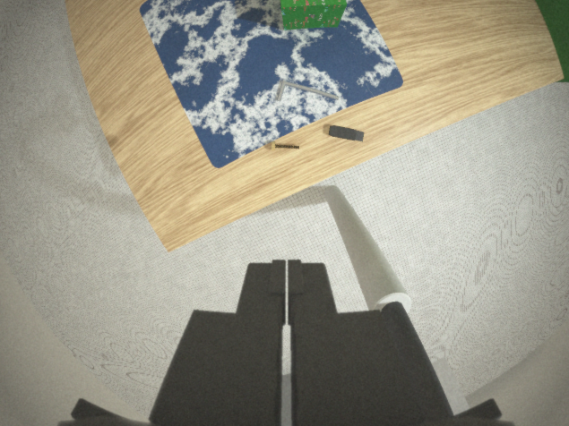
Query: Estimate the true distance between pixel (333,231) and the plug at pixel (346,133). I need it in millimetres. Answer in a sentence.
Result: They're about 1067 mm apart.
Query: Estimate the true distance between the bolt at pixel (282,146) and pixel (407,161). I need it in millimetres. Answer in a sentence.
Result: They're about 1111 mm apart.
Query: Estimate the true distance between the hex key at pixel (303,88) and pixel (412,207). I need it in millimetres. Answer in a sentence.
Result: They're about 1220 mm apart.
Query: Estimate the true distance between pixel (336,259) and pixel (455,4). I need it in millimetres. Answer in a sentence.
Result: They're about 1352 mm apart.
